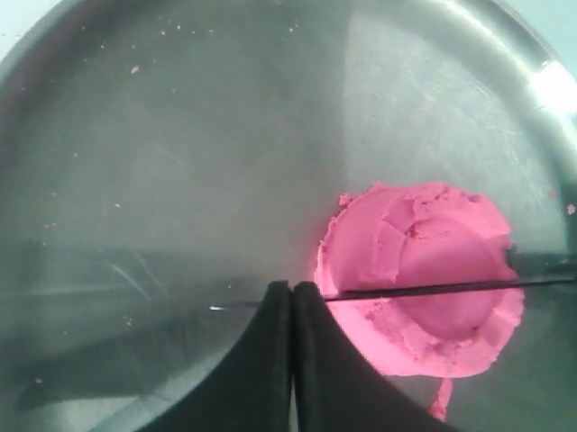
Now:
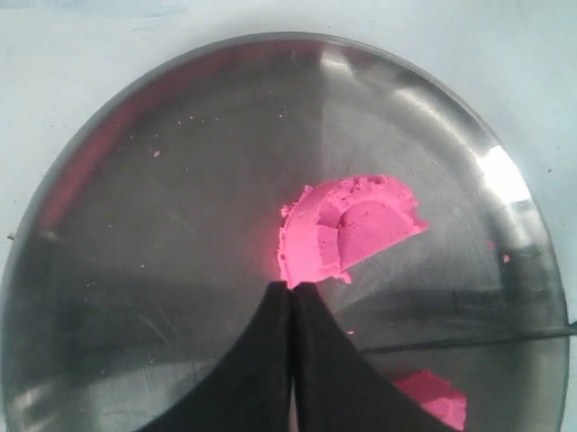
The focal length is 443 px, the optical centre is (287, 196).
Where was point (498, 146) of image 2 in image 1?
[562, 73]
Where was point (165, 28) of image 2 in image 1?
out of view
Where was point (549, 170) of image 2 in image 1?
out of view
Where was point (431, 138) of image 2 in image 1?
[479, 63]
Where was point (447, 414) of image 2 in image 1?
hidden
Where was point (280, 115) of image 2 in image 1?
[291, 30]
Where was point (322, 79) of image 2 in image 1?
out of view
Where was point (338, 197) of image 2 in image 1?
moved
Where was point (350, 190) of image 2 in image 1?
moved
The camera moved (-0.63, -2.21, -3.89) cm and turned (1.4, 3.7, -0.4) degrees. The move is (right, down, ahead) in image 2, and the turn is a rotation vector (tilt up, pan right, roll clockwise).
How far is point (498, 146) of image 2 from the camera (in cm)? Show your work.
In image 1: (562, 73)
Lens distortion: small
Without the rotation = (562, 73) rotated by (-1.4, -3.7, 0.4) degrees = (523, 91)
Disparity in y = 91 - 146 = -55 px
Pixels from centre = 91 - 196 = -105 px
Depth = (focal length * move down - pixels from centre * move ahead) / disparity = (443 * (-2.21) - (-105) * (-3.89)) / (-55) = (-979.03 - 408.45) / (-55) = -1387.48 / (-55) = 25.2 cm
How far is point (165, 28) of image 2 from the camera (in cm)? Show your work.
In image 1: out of view, so can't triangulate
Estimated depth ~ 21.0 cm
